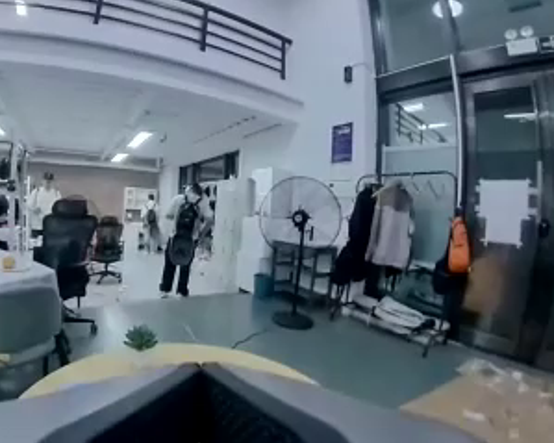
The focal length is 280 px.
Where along the depth axis is point [419, 390], counting from the camera? -> Point [419, 390] appears at a camera distance of 1.7 metres.
Give the range difference of point [297, 17] relative to point [139, 308]. -> The depth of point [297, 17] exceeds that of point [139, 308] by 0.9 metres.
Estimate depth: point [421, 225]. -> Along the camera's viewing axis, point [421, 225] is 2.7 metres out.
Next, the distance between point [421, 225] and point [347, 165]. -> distance from point [421, 225] to point [347, 165] is roughly 1.0 metres
Compute the norm of the vector from point [265, 126] to point [297, 17]. -> Between point [265, 126] and point [297, 17], the distance is 1.7 metres.
distance camera point [265, 126] -> Point [265, 126] has a depth from the camera of 4.2 metres.
For this image, determine the depth of point [347, 165]. -> Point [347, 165] sits 3.1 metres from the camera.
Give me the depth of point [215, 25]. -> The distance from the camera to point [215, 25] comes out to 3.0 metres.
